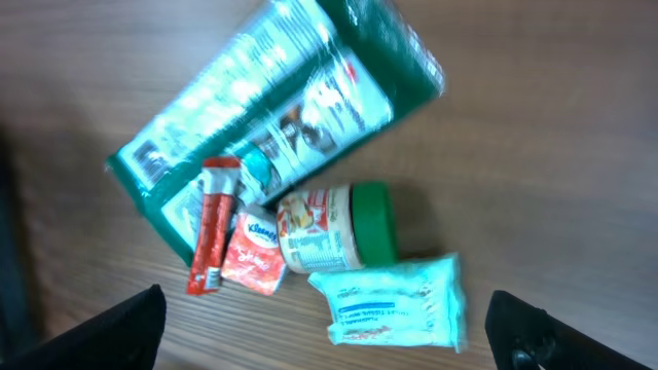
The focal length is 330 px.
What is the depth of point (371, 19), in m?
0.259
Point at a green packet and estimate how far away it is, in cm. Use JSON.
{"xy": [325, 70], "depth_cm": 27.0}
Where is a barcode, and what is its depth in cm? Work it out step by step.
Position in the image: (154, 164)
Opposite edges: (141, 146), (162, 177)
Apparent size = sqrt((162 - 141)**2 + (177 - 146)**2) = 37 px
True size ~ 3.6 cm
Distance = focal length * true size / apparent size = 330 * 3.6 / 37 = 32.1 cm
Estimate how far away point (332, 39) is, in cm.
26.5
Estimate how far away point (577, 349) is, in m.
0.063
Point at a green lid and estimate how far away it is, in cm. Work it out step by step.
Position in the image: (373, 224)
Opposite edges: (368, 182), (378, 267)
Apparent size = sqrt((378 - 368)**2 + (267 - 182)**2) = 86 px
True size ~ 6.3 cm
Distance = focal length * true size / apparent size = 330 * 6.3 / 86 = 24.2 cm
